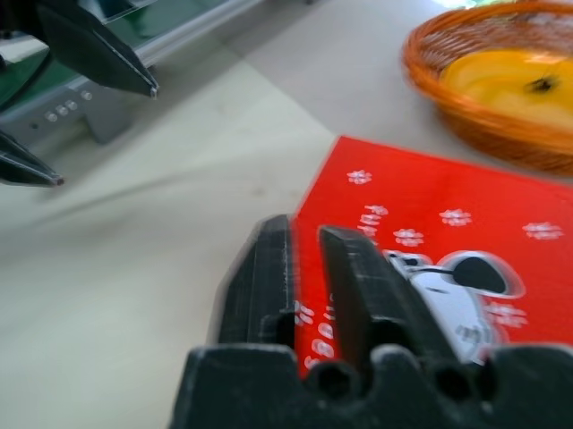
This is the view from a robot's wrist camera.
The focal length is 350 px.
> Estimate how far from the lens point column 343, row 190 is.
Point column 343, row 190 sits about 208 mm away.
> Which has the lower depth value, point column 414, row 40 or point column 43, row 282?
Looks like point column 43, row 282.
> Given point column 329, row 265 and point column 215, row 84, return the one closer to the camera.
Pretty sure it's point column 329, row 265.
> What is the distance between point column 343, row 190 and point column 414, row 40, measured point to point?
~268 mm
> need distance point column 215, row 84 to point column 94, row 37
Straight line: 278 mm.
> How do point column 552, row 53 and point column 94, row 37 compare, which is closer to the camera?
Point column 94, row 37, by the look of it.
